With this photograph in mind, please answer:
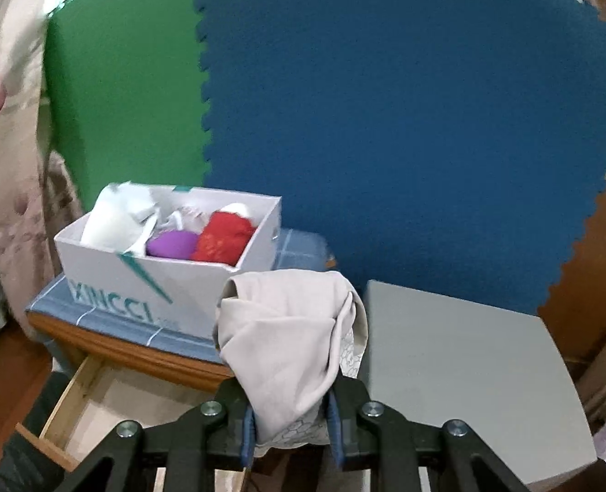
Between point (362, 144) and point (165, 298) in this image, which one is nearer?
point (165, 298)

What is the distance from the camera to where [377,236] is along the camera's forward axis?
2.108 ft

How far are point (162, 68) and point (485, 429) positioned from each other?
948 millimetres

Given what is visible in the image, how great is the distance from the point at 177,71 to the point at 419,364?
774 millimetres

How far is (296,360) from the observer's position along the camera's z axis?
0.090m

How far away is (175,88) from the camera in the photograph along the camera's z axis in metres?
0.546

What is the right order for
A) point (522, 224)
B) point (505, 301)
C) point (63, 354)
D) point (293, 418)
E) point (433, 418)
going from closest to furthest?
point (293, 418)
point (433, 418)
point (63, 354)
point (522, 224)
point (505, 301)

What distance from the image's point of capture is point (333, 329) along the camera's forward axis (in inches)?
4.05

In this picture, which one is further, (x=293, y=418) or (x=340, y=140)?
(x=340, y=140)

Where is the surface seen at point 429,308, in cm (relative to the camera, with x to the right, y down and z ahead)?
(25.0, 11.7, 50.5)

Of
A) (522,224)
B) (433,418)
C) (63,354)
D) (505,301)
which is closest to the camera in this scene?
(433,418)

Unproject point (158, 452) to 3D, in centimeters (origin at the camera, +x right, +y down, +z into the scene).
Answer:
(-4.1, 5.8, 5.6)

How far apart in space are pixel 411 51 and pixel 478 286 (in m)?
0.591

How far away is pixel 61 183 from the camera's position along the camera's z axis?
0.672 m

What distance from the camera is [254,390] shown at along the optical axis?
3.34 inches

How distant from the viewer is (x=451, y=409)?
0.307 m

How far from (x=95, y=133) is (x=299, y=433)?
0.912 m

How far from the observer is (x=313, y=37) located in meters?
0.445

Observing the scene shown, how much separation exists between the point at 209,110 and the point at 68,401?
678 mm

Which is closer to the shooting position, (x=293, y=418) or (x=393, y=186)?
(x=293, y=418)

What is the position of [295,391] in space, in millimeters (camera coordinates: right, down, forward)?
(-2, 49, 86)

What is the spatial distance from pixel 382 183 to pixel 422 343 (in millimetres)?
339

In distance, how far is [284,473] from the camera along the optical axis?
535 mm
